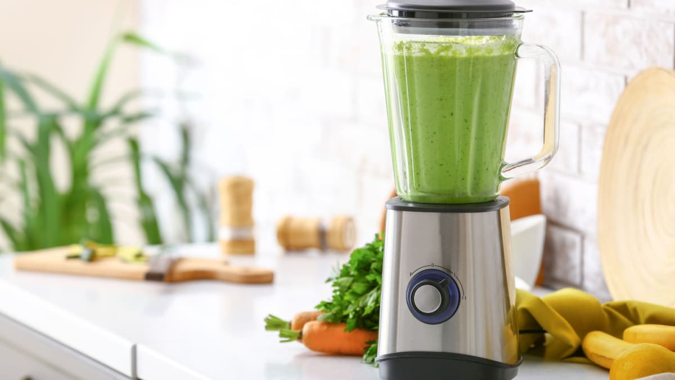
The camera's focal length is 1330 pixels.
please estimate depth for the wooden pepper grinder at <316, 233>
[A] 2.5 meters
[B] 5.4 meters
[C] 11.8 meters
[A]
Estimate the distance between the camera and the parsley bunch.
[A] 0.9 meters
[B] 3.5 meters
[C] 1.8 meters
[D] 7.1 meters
[C]
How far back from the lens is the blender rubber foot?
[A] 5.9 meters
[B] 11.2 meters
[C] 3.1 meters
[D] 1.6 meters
[D]
